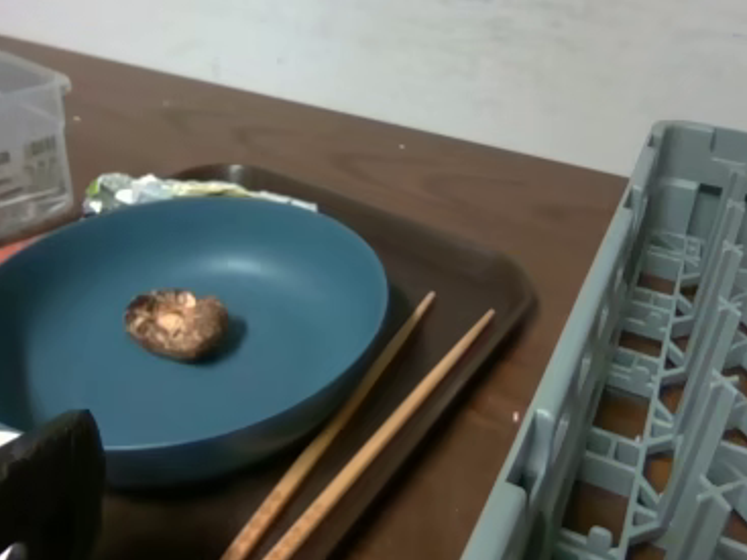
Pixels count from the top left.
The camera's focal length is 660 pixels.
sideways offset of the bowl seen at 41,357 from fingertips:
left: 20.9 centimetres
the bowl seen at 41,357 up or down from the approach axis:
down
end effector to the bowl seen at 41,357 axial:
20.1 centimetres
